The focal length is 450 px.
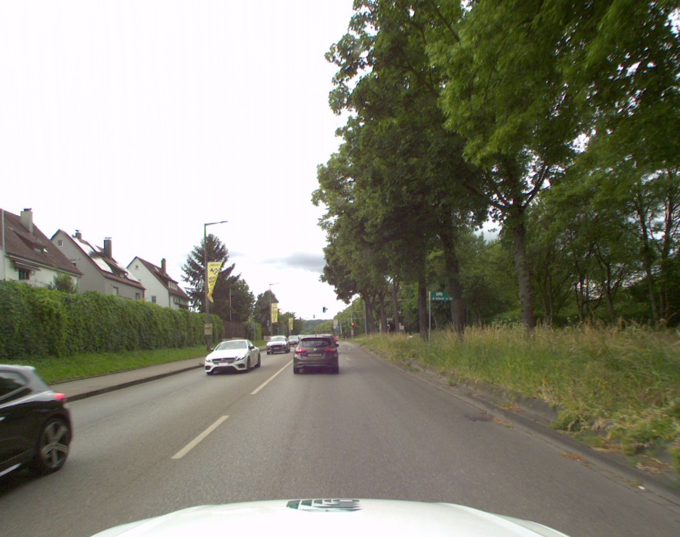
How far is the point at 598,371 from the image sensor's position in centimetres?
701

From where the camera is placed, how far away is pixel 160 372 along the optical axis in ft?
63.9

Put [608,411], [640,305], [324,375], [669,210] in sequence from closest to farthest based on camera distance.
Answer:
[608,411] < [324,375] < [669,210] < [640,305]

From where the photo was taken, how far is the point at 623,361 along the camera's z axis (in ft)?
26.1

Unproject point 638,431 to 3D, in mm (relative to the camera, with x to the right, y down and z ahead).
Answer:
(3326, 1817, 4999)

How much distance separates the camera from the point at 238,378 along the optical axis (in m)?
15.7

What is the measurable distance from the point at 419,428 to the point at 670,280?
2640 centimetres

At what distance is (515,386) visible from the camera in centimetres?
864

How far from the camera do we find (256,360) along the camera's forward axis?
20576mm

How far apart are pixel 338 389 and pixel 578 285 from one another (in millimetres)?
34197

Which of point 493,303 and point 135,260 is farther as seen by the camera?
point 135,260

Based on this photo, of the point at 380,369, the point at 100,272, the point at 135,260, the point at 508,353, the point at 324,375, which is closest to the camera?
the point at 508,353

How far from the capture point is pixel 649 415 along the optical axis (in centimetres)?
560

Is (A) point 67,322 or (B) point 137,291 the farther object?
(B) point 137,291

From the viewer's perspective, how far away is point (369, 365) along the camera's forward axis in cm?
2069

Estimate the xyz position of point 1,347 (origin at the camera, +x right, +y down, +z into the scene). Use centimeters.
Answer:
(-1212, 276, 1505)

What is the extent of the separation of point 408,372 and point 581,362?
359 inches

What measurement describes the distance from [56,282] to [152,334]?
41.6 feet

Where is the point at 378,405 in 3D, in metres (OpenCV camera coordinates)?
(0.76, 2.80, 9.00)

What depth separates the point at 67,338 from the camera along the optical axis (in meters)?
19.0

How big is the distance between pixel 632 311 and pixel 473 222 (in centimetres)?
2501

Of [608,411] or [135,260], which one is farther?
[135,260]

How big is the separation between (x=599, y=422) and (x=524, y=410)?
2215 mm
